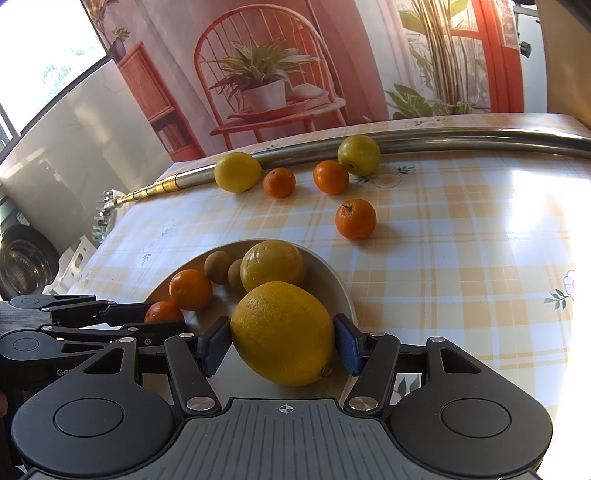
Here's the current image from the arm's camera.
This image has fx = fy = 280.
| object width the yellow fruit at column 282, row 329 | 2.0 inches |
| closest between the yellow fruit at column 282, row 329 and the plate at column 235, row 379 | the yellow fruit |
